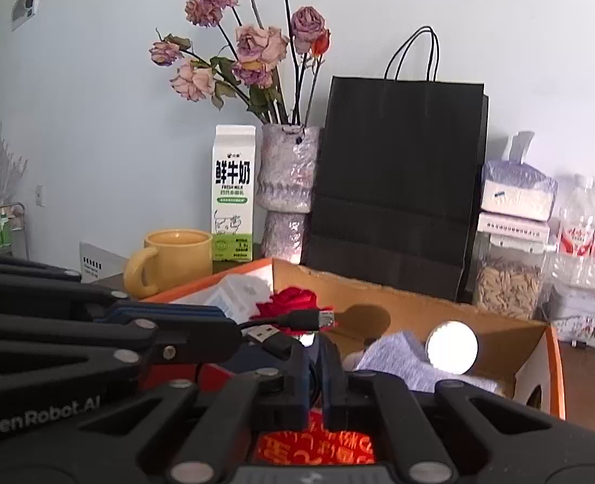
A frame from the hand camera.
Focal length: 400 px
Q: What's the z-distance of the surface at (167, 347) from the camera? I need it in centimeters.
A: It's roughly 13.9 cm from the lens.
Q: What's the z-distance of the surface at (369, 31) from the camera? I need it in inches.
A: About 26.2 in from the camera.
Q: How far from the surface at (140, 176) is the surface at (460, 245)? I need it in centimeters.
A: My estimate is 86.6 cm.
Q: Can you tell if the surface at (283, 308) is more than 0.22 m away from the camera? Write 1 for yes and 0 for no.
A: 1
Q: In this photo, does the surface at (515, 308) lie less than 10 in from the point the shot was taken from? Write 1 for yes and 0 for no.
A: 0
